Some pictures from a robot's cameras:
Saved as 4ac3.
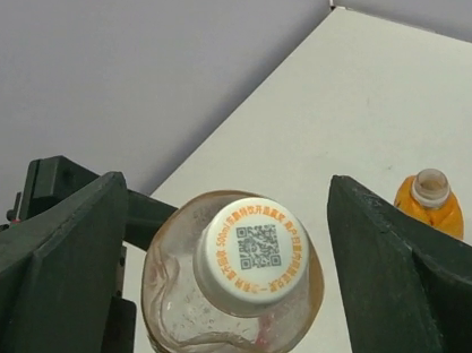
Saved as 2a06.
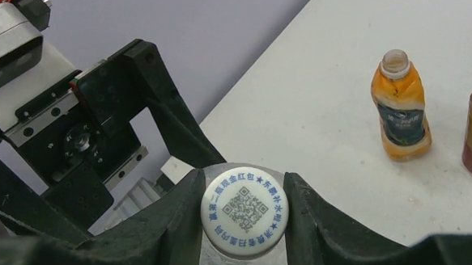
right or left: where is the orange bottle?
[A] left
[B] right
B
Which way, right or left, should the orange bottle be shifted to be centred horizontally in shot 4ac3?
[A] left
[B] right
A
